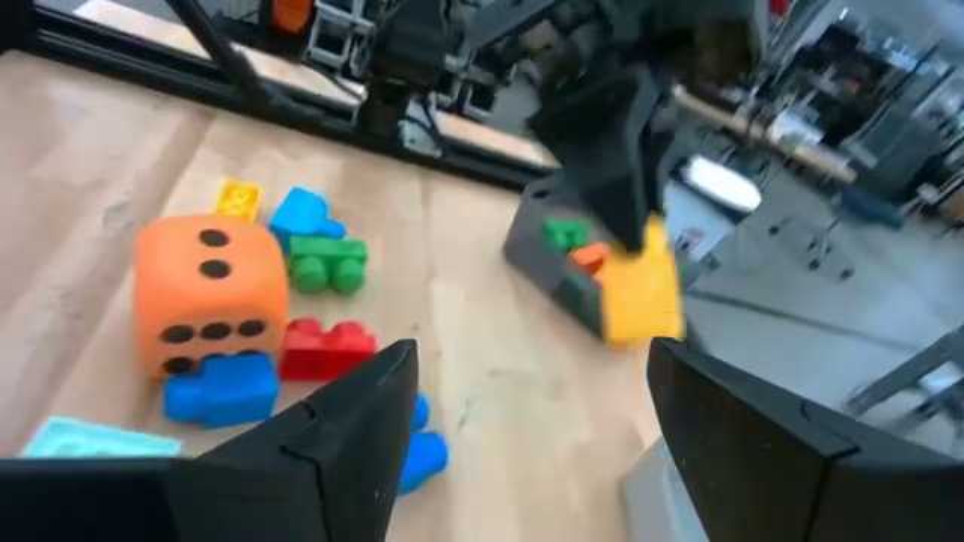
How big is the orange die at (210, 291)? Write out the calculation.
Actual size ≈ 8.7 cm
Edge pixels: (210, 216), (210, 354)
Size in the image = 354 − 216 = 138 px
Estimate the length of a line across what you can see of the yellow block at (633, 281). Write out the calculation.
Actual size ≈ 3.7 cm
Edge pixels: (600, 287), (676, 275)
Size in the image = √((676 − 600)² + (287 − 275)²) = 77 px
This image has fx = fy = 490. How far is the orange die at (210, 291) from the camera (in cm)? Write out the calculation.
Distance = focal length × actual size ÷ size in the image = 490 × 8.7 ÷ 138 = 30.9 cm
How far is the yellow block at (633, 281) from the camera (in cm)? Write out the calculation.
Distance = focal length × actual size ÷ size in the image = 490 × 3.7 ÷ 77 = 23.5 cm
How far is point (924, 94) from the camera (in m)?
3.933
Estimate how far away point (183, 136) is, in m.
0.482
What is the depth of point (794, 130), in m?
2.613
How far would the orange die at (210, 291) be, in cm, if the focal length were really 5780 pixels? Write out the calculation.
Distance = focal length × actual size ÷ size in the image = 5780 × 8.7 ÷ 138 = 364.4 cm
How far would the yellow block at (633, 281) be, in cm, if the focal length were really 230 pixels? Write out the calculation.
Distance = focal length × actual size ÷ size in the image = 230 × 3.7 ÷ 77 = 11.1 cm
